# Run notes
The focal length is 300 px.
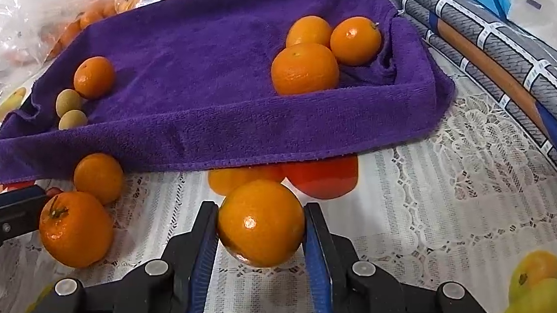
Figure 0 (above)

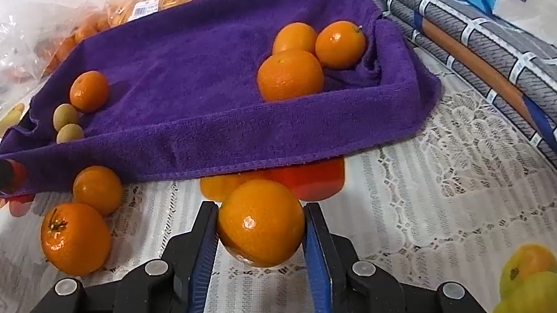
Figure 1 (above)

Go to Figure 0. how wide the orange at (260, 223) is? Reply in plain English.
Around 3.2 cm, I'd say.
